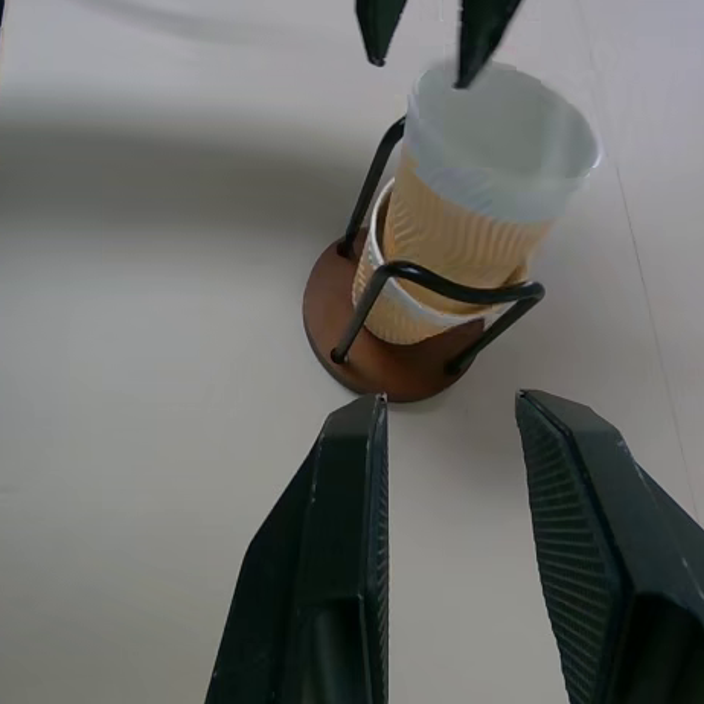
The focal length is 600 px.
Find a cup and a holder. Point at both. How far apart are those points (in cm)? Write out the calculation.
Cup: pixel (535, 148), depth ≈ 21.6 cm
Holder: pixel (413, 372), depth ≈ 29.9 cm
Gap across the image ≈ 9.4 cm
Depth gap = 29.9 − 21.6 = 8.3 cm
Total distance = √(gap across the image² + depth gap²) = √(9.4² + 8.3²) = 12.5 cm
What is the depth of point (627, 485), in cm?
7.0
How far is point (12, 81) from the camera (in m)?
0.332
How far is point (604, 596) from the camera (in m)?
0.061
